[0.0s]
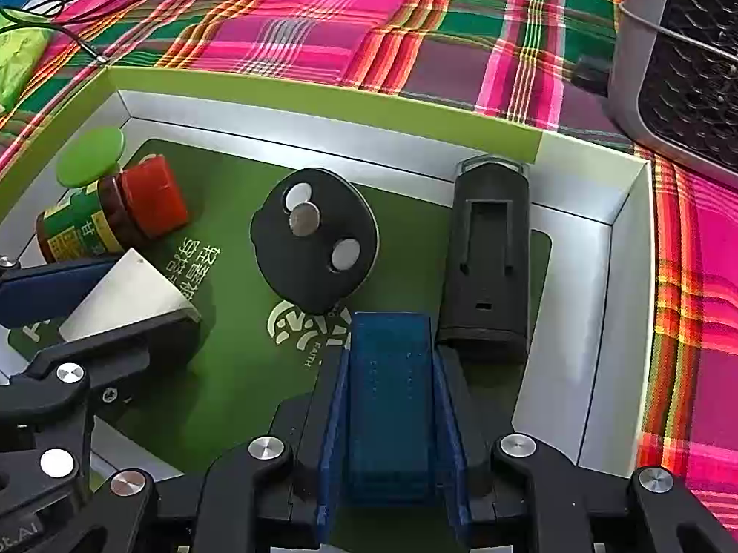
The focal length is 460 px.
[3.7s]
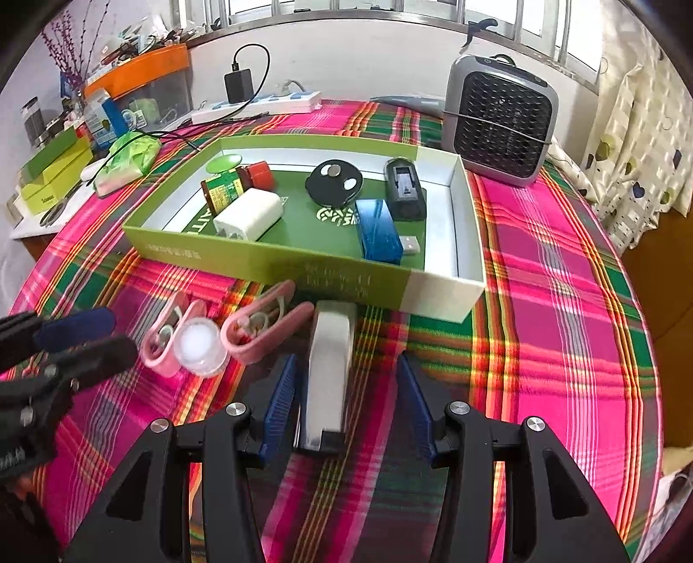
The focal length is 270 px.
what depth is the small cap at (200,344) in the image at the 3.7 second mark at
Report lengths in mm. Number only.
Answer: 113
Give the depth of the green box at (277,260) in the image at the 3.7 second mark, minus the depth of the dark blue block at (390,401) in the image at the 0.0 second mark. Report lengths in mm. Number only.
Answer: 23
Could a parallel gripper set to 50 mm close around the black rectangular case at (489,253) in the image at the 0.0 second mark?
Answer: Yes.
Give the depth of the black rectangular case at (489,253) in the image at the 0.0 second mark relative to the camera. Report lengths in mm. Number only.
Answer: 126
